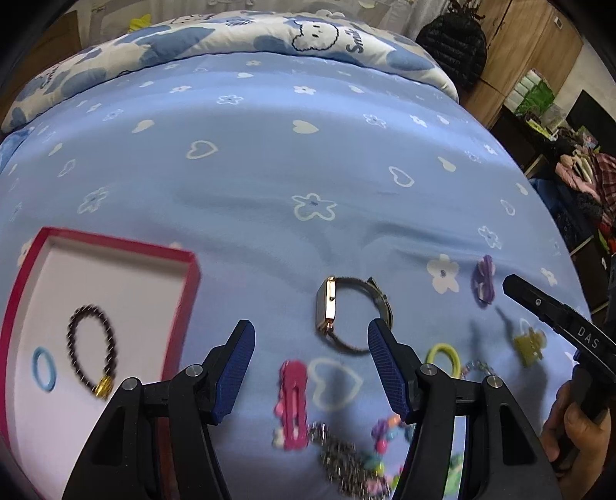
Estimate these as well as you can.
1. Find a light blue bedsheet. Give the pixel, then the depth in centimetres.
[270, 154], 23.8 centimetres
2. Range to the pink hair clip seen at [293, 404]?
12.4 centimetres.
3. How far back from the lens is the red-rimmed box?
14.3 centimetres.
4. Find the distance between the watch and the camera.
16.7 centimetres.
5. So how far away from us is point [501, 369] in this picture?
15.8 centimetres.
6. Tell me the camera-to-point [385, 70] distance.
61.0 centimetres.
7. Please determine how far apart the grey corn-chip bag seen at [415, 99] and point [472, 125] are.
This image doesn't seem to have a grey corn-chip bag in it.
